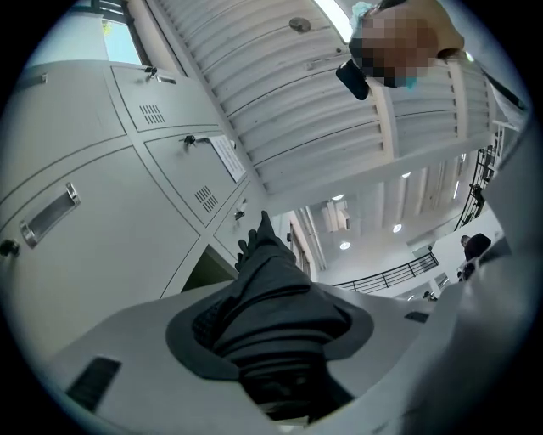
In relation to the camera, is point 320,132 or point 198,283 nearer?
point 198,283

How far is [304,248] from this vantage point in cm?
511.7

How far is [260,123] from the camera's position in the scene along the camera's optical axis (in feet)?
4.365

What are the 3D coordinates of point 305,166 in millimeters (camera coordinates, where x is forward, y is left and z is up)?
(1587, -454, 654)

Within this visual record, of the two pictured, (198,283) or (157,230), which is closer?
(157,230)

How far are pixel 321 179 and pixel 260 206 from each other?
1.183 metres

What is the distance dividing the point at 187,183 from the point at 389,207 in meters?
6.243

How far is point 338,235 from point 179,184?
19.532ft

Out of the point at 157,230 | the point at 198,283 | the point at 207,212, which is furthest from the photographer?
the point at 198,283

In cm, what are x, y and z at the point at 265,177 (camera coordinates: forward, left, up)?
(175.0, 8.5, 54.3)

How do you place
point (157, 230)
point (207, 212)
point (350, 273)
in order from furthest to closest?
point (350, 273) → point (207, 212) → point (157, 230)

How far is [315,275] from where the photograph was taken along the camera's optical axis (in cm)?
543.1

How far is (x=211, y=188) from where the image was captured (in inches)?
14.79

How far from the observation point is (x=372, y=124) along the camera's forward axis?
112.7 centimetres

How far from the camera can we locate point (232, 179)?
504mm

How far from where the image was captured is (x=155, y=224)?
195 millimetres

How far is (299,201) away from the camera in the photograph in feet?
5.262

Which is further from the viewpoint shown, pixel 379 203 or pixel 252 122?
pixel 379 203

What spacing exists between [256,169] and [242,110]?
2.547 feet

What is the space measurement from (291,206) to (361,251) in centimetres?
574.3

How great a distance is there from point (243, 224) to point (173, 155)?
32.8 cm

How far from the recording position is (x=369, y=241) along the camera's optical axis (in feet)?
16.808

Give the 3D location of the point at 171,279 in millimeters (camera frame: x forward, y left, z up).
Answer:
(191, 187, -121)
